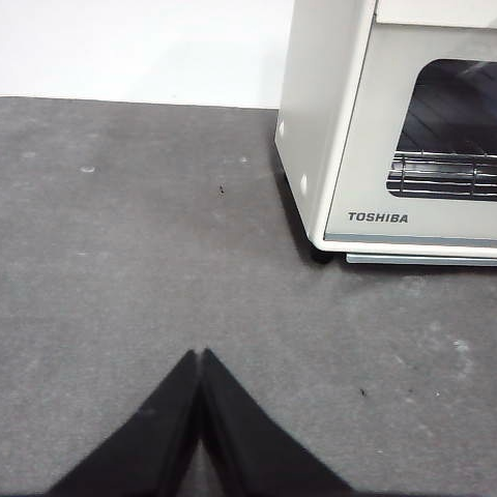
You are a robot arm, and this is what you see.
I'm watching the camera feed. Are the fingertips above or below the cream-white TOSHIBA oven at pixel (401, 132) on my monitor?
below
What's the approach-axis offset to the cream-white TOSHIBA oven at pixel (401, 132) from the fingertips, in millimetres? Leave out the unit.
194
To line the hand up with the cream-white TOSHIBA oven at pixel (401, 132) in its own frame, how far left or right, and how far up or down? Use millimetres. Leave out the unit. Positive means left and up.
(-123, 37)
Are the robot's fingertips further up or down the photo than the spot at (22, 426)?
up
